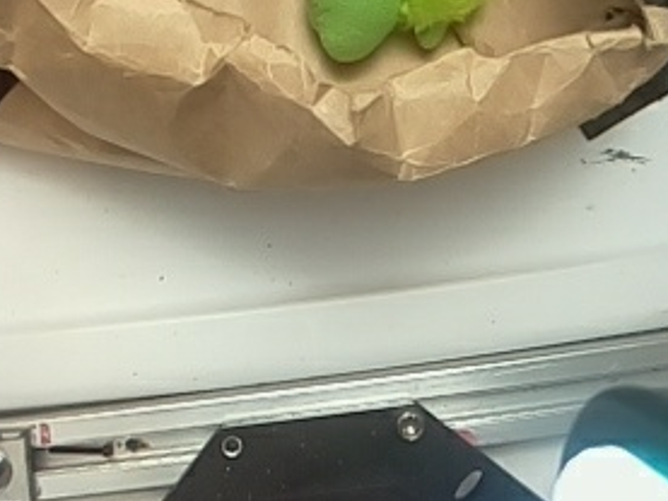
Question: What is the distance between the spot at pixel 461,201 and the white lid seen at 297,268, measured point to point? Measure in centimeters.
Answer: 6.7 cm

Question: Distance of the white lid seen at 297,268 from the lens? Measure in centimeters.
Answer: 30.3 cm

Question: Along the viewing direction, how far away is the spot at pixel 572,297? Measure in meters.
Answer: 0.314 m

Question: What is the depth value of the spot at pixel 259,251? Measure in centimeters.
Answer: 30.2 cm

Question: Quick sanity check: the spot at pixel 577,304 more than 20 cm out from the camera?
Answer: Yes

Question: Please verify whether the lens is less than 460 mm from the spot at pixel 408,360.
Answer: Yes

